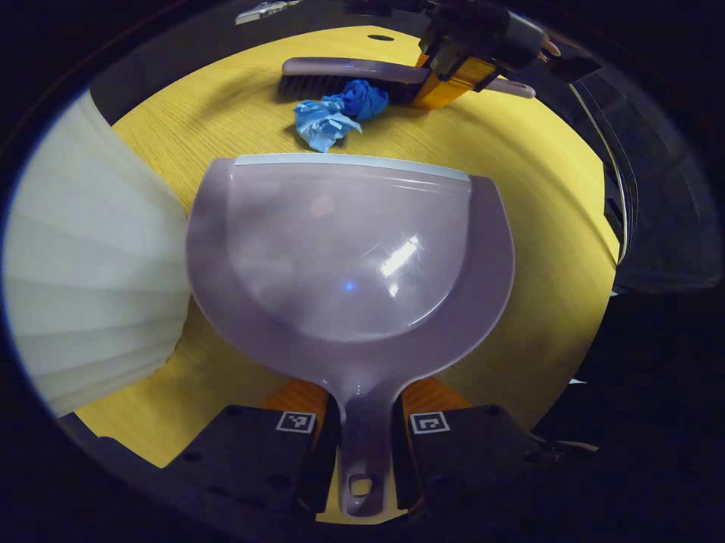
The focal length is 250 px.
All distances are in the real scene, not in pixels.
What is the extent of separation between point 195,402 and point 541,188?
0.419 meters

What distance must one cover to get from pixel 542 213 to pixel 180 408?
1.356ft

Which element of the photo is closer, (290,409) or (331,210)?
(290,409)

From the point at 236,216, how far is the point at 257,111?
0.462 feet

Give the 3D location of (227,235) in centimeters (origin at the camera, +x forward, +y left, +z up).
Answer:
(14.1, 8.9, 2.7)

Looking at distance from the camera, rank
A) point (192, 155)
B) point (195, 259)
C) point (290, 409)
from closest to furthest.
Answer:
point (290, 409) < point (195, 259) < point (192, 155)

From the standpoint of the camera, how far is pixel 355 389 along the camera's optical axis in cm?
10.5

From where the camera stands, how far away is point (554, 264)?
7.49 inches

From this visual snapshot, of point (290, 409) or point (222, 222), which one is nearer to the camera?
point (290, 409)

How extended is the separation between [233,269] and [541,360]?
0.280 meters

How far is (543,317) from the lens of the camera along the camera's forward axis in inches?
7.11

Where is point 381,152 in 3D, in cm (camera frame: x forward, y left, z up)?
(17.9, -1.5, 11.3)

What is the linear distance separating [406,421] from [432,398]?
0.021 meters

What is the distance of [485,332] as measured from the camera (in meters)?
0.118

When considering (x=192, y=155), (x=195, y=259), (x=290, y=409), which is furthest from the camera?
(x=192, y=155)

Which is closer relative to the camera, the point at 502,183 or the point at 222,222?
the point at 222,222

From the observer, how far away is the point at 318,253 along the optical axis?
15.0cm

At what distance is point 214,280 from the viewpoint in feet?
0.404

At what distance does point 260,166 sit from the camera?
0.478 feet

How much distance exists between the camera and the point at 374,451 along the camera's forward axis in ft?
0.286

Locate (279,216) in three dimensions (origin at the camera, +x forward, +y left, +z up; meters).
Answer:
(0.149, 0.055, 0.041)

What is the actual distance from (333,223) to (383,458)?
0.522 ft

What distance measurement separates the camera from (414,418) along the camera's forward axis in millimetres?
73
